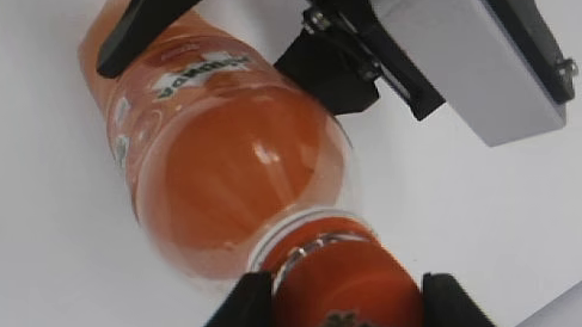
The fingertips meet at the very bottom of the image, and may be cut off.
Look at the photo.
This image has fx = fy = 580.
- Looking through the gripper camera, what's the vertical distance between the gripper's aim line and the cap located at (347, 321) in centimetres?
= up by 1.0
